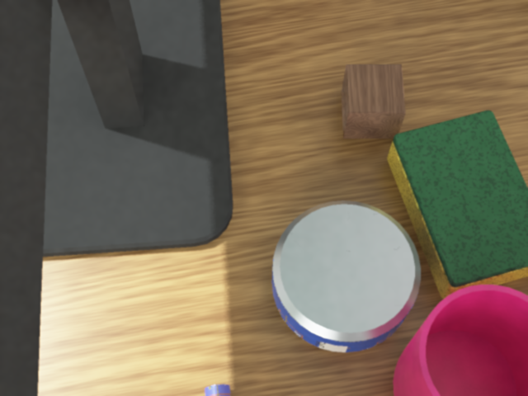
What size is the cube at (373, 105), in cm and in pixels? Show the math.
Physical size ≈ 4.8 cm
Edge pixels: (373, 64), (373, 138)
Size in the image = 138 − 64 = 74 px
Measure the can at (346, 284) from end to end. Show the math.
Physical size ≈ 8.7 cm
Edge pixels: (346, 200), (346, 351)
Size in the image = 351 − 200 = 151 px
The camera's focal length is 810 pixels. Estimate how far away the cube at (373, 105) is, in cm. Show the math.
Depth = focal length × physical size ÷ size in the image = 810 × 4.8 ÷ 74 = 52.5 cm
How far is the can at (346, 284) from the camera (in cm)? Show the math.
Depth = focal length × physical size ÷ size in the image = 810 × 8.7 ÷ 151 = 46.7 cm
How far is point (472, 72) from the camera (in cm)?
55.4
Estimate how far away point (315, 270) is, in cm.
46.1
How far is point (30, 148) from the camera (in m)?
0.34
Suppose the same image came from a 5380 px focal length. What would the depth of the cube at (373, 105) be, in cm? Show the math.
Depth = focal length × physical size ÷ size in the image = 5380 × 4.8 ÷ 74 = 349.0 cm
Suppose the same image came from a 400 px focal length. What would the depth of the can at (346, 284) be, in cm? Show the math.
Depth = focal length × physical size ÷ size in the image = 400 × 8.7 ÷ 151 = 23.0 cm
